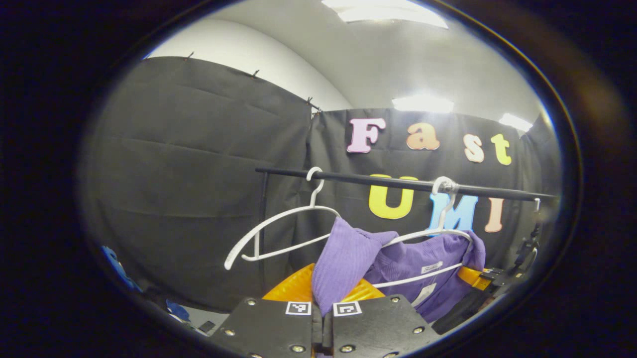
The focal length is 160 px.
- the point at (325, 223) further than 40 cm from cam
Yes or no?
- Yes.
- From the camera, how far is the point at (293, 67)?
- 171.3 cm.
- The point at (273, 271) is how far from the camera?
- 96.6 cm.
